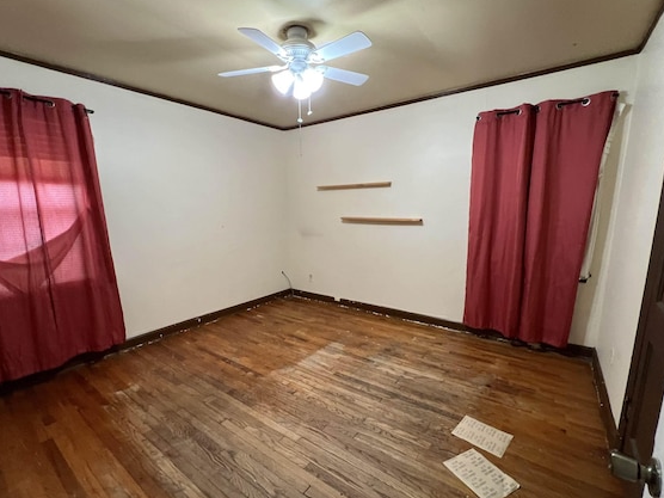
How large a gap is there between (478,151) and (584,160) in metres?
0.78

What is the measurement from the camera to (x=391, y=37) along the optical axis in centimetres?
207

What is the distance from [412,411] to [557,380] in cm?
123

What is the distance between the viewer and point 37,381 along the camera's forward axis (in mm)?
2300

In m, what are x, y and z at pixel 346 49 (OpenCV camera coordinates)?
(0.08, -1.10, 1.74)

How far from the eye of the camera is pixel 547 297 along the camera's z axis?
2683mm

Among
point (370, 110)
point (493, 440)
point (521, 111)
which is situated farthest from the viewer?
point (370, 110)

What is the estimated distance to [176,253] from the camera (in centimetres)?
321

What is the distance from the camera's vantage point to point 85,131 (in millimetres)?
2426

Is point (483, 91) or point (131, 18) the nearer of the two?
point (131, 18)

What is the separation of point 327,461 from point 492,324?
84.2 inches

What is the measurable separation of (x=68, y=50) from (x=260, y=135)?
213 cm

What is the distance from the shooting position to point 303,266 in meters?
4.49

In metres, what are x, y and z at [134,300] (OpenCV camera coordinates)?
(-1.92, 0.50, 2.90)

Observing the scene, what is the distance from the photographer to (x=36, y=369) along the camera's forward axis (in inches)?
88.5

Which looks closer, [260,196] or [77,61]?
[77,61]

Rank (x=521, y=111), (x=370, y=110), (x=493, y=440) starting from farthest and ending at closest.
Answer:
(x=370, y=110), (x=521, y=111), (x=493, y=440)

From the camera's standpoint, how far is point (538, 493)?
1425 mm

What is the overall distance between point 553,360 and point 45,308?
4.14 metres

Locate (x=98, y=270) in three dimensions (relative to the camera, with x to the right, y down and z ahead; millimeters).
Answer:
(-1987, 187, 2543)

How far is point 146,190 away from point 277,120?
1.83 m

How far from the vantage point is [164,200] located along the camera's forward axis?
307 centimetres
